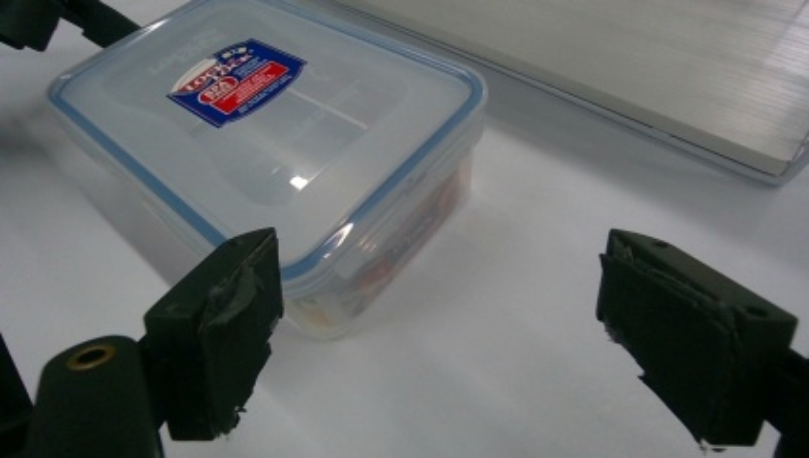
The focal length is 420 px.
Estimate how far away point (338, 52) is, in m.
0.188
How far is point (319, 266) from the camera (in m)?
0.131
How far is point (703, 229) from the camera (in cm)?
19.5
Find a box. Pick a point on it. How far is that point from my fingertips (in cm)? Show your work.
Where the fingertips would meet: pixel (436, 252), depth ~ 11.2 cm
Box: pixel (256, 119), depth ~ 16.7 cm
Ahead = object depth - fingertip depth = 16.7 - 11.2 = 5.5 cm
Right of the fingertips ~ -6.8 cm
Down from the fingertips ~ -5.1 cm
Total distance = sqrt(ahead**2 + right**2 + down**2) = sqrt(5.5**2 + (-6.8)**2 + (-5.1)**2) = 10.1 cm
